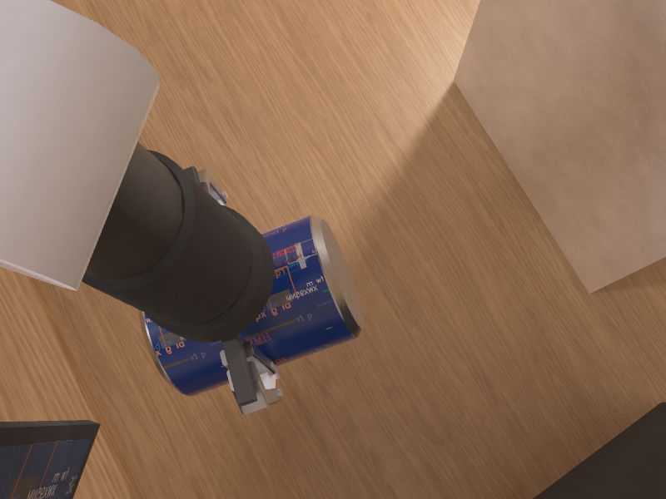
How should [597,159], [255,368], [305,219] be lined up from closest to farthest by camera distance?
[255,368] < [305,219] < [597,159]

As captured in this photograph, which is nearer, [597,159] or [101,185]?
[101,185]

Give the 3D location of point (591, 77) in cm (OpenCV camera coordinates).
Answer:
(32.7, -21.8, 105.6)

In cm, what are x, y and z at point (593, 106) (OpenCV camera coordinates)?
(34.1, -18.7, 109.1)

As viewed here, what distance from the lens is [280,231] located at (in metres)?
0.46

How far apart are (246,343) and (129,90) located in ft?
0.61

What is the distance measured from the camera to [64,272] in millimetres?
249

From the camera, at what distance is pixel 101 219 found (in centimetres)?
26.3

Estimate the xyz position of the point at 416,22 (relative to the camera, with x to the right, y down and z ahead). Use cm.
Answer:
(15.8, -42.8, 157.4)

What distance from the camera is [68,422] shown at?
1.588 ft

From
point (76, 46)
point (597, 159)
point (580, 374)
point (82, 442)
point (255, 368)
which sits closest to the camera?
point (76, 46)

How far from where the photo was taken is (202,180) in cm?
44.7

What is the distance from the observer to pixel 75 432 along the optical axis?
0.48 meters

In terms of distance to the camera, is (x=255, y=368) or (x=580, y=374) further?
(x=580, y=374)

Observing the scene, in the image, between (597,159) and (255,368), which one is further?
(597,159)

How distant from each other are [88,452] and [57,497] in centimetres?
4.1

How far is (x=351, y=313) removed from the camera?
0.45 metres

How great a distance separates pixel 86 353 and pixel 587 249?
0.87 meters

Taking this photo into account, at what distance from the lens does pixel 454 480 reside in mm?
1411

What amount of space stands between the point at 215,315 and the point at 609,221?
97.0cm

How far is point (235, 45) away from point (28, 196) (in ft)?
4.55

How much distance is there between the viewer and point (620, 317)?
1.46 meters

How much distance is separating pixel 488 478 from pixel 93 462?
36.64 inches
